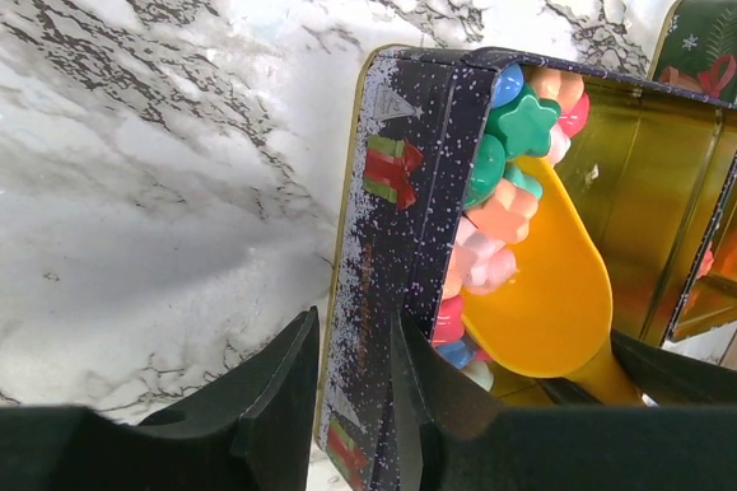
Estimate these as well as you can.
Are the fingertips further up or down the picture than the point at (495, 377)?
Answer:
up
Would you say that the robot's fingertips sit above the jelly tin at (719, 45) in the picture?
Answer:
no
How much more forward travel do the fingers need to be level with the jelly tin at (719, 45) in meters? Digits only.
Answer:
0.142
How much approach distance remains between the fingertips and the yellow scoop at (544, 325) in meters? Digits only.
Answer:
0.032
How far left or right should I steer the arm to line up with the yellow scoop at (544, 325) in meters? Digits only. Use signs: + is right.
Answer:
0.077
